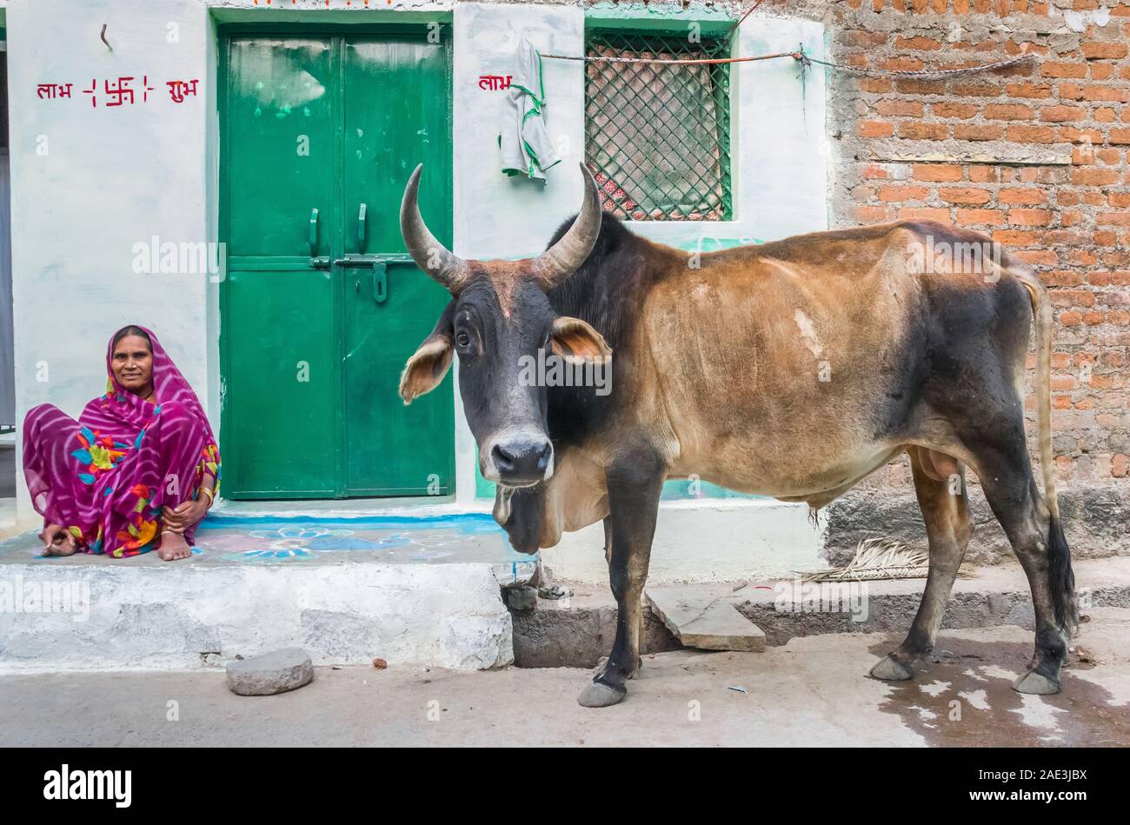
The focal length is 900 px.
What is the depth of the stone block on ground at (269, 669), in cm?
359.0
